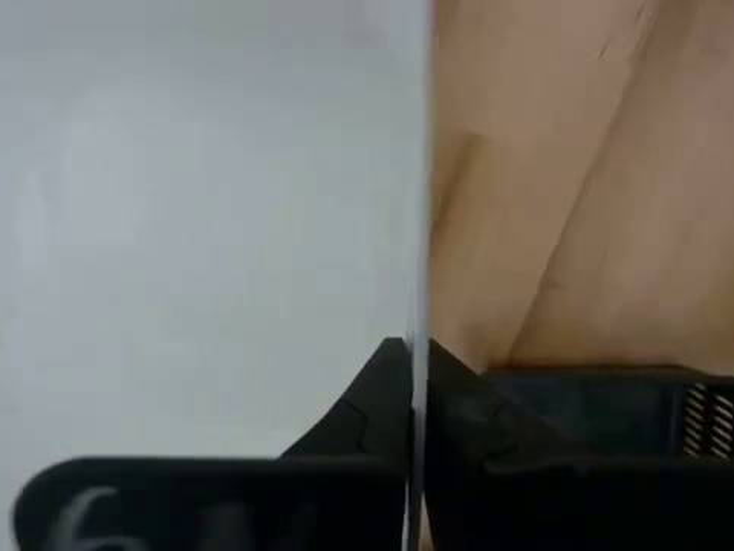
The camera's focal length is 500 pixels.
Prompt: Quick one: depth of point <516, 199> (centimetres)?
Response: 32.0 cm.

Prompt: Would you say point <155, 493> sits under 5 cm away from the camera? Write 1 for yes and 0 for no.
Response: 1

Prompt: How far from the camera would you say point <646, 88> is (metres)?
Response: 0.296 m.

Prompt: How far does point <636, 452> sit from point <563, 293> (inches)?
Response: 5.0 in.

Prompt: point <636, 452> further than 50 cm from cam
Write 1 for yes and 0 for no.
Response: 0

